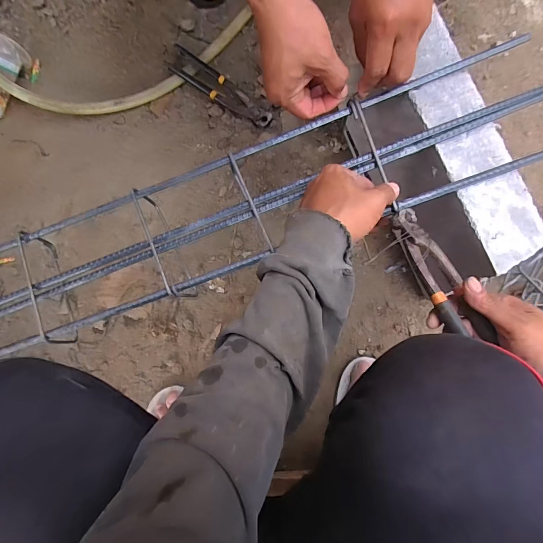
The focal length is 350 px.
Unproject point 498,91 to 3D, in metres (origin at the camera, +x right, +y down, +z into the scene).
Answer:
(0.401, -0.318, 0.612)

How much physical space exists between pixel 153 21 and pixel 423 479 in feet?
2.763

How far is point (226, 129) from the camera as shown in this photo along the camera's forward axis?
2.109 ft

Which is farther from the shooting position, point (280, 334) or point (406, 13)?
point (406, 13)

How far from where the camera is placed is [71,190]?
664mm

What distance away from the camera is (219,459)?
0.224 metres

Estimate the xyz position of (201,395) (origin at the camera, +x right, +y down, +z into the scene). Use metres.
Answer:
(-0.050, 0.088, 0.245)

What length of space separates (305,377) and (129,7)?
0.792 m

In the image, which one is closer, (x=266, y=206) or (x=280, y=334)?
(x=280, y=334)

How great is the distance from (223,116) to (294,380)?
1.771 feet

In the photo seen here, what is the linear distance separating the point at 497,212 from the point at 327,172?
0.206 m

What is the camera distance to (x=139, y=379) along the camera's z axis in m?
0.610

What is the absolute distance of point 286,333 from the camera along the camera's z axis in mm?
273

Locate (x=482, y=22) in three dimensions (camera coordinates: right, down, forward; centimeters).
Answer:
(38.0, -44.9, 62.2)

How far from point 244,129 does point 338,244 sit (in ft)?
1.377

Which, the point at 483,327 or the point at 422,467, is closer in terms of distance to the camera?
the point at 422,467

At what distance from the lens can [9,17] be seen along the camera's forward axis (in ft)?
2.317

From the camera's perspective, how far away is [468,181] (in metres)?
0.385

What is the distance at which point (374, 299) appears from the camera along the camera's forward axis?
59.5 cm

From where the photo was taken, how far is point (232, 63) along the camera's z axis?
658mm

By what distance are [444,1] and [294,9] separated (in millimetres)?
500

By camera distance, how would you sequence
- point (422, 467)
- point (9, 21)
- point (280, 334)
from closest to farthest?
point (422, 467), point (280, 334), point (9, 21)

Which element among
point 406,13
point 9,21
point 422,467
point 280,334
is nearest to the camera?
point 422,467
